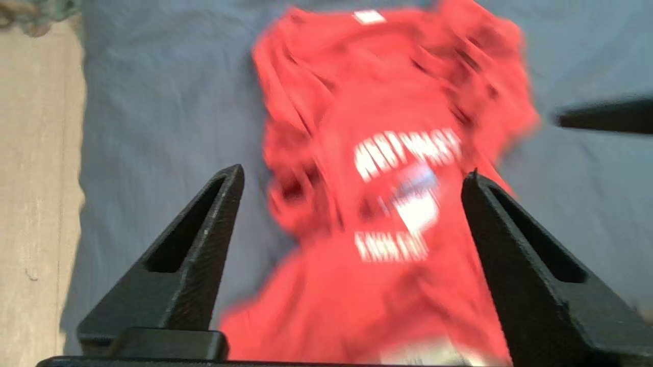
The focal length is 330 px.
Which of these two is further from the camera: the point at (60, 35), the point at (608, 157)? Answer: The point at (60, 35), I'd say.
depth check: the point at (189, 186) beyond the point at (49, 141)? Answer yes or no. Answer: no
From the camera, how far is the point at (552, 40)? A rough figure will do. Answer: The camera is 0.46 m from the point at (552, 40).
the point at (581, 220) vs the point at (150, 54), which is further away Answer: The point at (581, 220) is further away.
